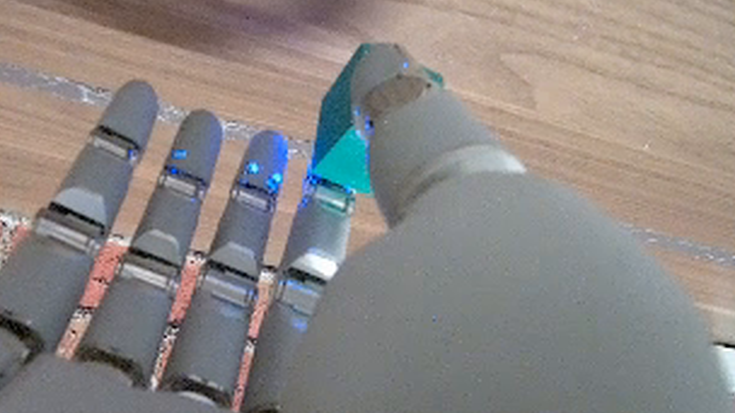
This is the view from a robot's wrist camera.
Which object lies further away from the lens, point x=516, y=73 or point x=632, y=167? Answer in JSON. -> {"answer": "point x=632, y=167"}
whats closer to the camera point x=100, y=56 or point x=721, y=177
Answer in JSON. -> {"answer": "point x=100, y=56"}
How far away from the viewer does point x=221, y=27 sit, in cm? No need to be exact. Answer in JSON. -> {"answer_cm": 18}
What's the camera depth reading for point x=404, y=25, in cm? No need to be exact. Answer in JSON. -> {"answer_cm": 18}
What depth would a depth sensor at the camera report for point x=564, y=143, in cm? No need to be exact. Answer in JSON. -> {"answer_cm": 26}
